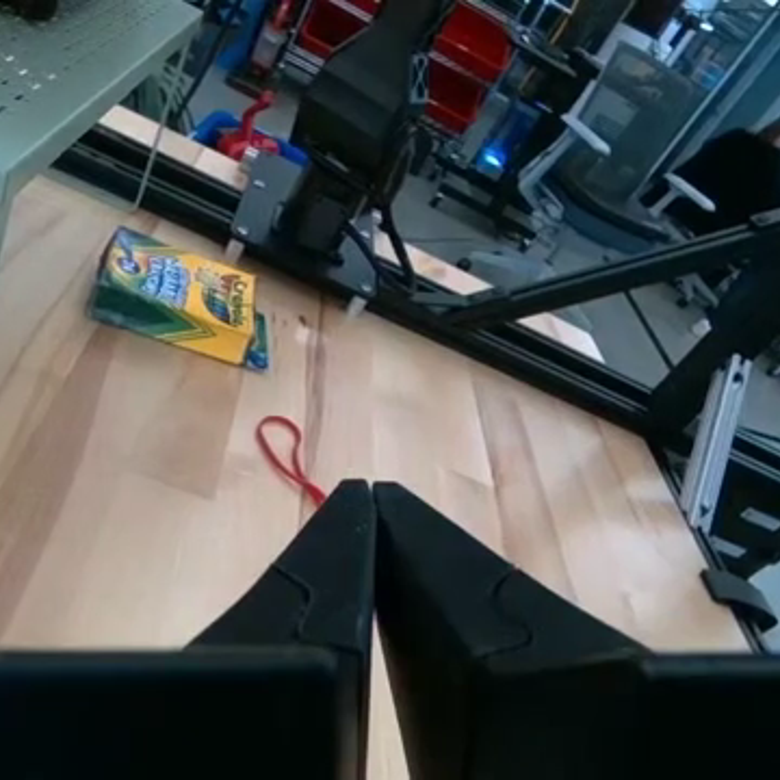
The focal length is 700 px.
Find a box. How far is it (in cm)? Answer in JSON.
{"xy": [176, 295], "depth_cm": 43.5}
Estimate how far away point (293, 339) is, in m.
0.501
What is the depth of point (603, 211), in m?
2.946
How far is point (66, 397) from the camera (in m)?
0.361
